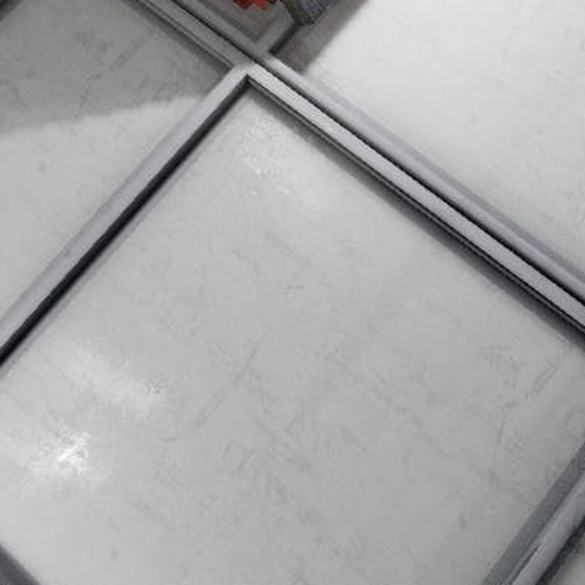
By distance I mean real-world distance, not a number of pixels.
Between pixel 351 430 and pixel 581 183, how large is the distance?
1.22m

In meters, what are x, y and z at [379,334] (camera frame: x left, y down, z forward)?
(-0.32, 0.15, 1.76)

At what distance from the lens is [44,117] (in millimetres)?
2064

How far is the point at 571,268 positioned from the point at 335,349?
0.89m

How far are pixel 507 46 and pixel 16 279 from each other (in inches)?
81.0

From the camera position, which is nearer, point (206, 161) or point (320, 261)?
point (320, 261)

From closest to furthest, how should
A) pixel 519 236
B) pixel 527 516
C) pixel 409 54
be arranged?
pixel 527 516 → pixel 519 236 → pixel 409 54

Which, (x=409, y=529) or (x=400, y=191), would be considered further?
(x=400, y=191)

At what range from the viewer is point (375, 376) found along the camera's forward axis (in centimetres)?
174

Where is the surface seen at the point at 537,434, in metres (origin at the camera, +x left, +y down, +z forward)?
(-0.83, 0.48, 1.64)

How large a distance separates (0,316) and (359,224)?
1.36 meters

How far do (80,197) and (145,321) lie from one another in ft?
1.81

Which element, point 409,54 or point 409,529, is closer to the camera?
point 409,529

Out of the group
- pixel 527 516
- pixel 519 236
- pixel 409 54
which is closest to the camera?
pixel 527 516

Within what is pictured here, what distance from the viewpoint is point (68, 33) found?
2.12m

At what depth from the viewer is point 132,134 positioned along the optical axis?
6.58 feet

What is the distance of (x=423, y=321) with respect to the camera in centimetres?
175

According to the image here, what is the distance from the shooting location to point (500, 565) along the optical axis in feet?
5.21

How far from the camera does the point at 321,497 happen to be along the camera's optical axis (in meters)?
1.69

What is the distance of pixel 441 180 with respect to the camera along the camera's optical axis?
177 cm

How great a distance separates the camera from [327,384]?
175 cm

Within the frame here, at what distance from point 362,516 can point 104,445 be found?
3.03 feet

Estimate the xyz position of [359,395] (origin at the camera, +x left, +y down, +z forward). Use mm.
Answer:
(-241, 359, 1734)
